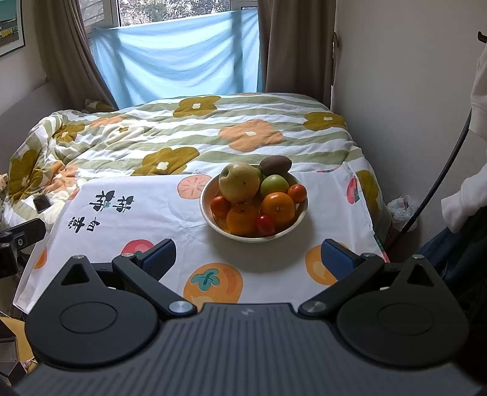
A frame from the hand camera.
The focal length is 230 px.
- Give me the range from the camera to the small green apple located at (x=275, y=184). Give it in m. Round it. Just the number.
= 0.42
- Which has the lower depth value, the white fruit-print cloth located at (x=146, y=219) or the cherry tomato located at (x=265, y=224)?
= cherry tomato
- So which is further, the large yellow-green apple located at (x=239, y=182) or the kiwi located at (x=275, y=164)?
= kiwi
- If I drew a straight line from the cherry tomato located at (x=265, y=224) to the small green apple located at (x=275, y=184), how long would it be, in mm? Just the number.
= 93
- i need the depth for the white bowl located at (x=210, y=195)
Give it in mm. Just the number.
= 454
